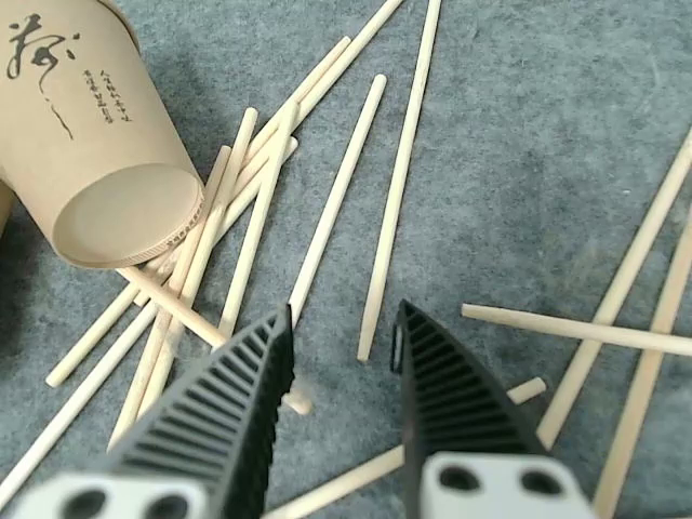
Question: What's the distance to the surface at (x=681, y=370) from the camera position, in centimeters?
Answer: 16.1 cm.

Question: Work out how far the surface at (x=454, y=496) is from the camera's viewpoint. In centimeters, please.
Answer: 6.6 cm.

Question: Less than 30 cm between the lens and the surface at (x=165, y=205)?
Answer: Yep.

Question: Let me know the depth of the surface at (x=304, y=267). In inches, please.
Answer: 7.4 in.

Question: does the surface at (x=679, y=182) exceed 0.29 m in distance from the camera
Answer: Nope.

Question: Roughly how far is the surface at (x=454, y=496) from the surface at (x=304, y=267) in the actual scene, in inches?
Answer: 5.1 in.

